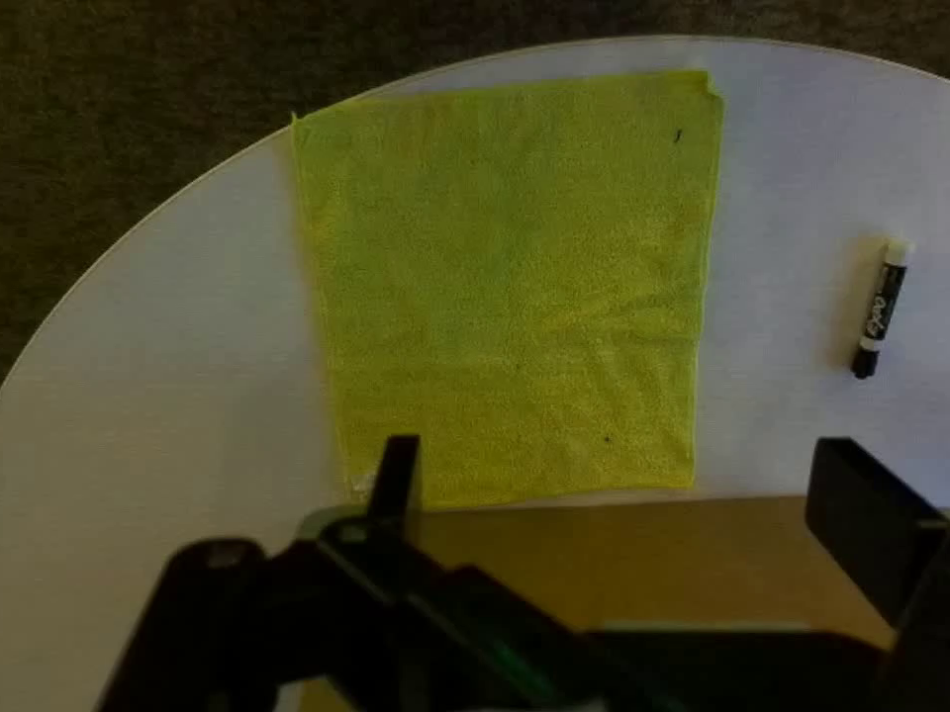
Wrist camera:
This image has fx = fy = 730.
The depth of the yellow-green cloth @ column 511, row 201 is 561 mm.
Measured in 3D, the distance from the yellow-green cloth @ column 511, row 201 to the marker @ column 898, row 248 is 314 mm.
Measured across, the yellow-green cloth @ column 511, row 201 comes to 318 mm.
